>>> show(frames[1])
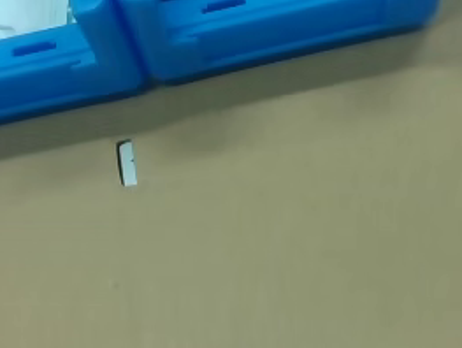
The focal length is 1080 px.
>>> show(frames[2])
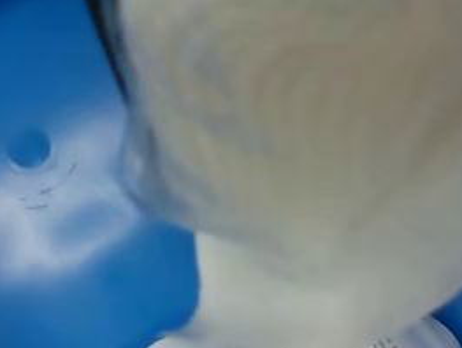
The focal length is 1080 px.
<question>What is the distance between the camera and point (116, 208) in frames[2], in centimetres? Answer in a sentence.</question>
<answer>That's 29.3 centimetres.</answer>
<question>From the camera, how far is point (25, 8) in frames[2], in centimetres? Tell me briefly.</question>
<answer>Close to 31.0 centimetres.</answer>
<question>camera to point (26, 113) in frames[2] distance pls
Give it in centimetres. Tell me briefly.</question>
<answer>Maybe 30.1 centimetres.</answer>
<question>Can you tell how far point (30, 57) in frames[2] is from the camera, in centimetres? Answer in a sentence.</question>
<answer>The depth is 30.6 centimetres.</answer>
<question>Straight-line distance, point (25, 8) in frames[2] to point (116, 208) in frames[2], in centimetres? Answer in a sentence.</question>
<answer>I get 6.5 centimetres.</answer>
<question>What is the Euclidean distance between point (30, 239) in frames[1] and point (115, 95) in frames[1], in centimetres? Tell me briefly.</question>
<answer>About 8.8 centimetres.</answer>
